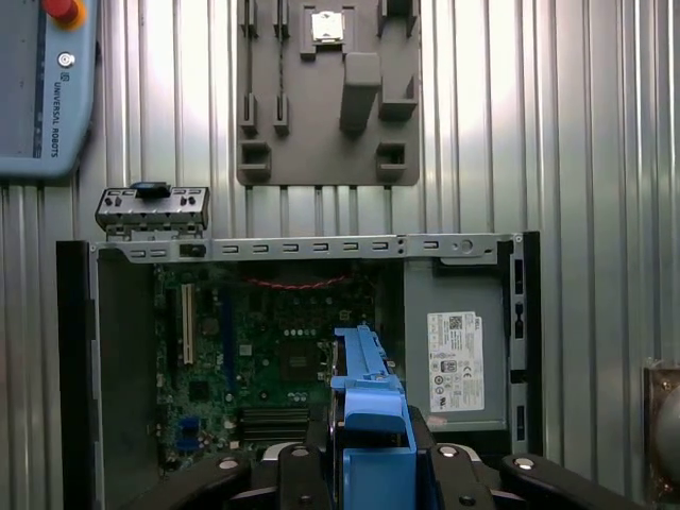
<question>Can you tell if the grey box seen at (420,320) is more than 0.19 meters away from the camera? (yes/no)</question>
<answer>Yes.</answer>
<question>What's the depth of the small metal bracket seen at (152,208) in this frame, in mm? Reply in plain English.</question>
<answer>The camera is separated from the small metal bracket seen at (152,208) by 347 millimeters.</answer>
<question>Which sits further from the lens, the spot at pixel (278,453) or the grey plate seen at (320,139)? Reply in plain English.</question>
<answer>Between the grey plate seen at (320,139) and the spot at pixel (278,453), the one lying at greater depth is the grey plate seen at (320,139).</answer>
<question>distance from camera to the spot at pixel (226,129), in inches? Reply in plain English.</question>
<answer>Along the camera's viewing axis, the spot at pixel (226,129) is 19.0 inches out.</answer>
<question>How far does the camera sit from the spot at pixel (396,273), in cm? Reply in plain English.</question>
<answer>From the lens, the spot at pixel (396,273) is about 36.6 centimeters away.</answer>
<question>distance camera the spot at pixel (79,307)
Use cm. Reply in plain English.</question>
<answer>The spot at pixel (79,307) has a depth from the camera of 30.7 centimeters.</answer>
